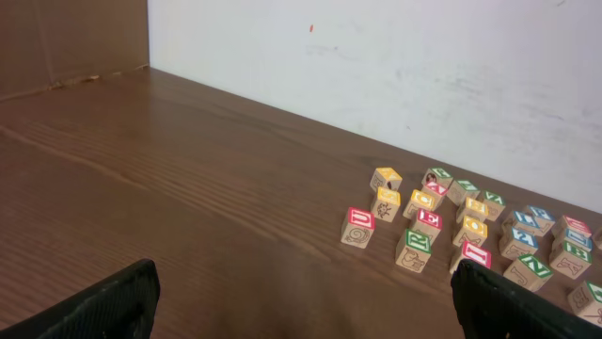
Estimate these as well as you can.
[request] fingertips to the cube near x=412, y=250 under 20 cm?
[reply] No.
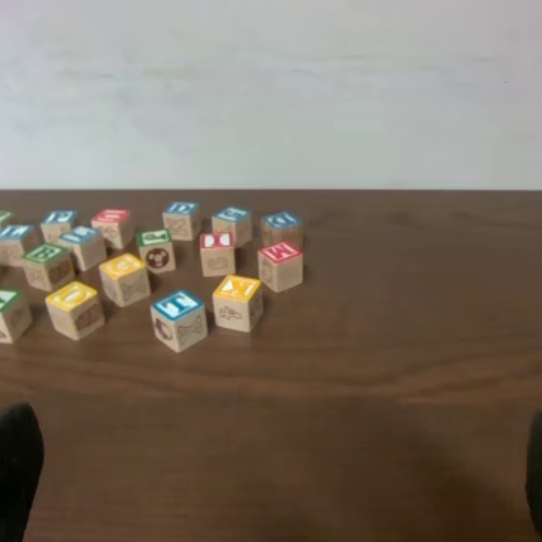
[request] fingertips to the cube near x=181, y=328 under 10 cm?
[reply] No.
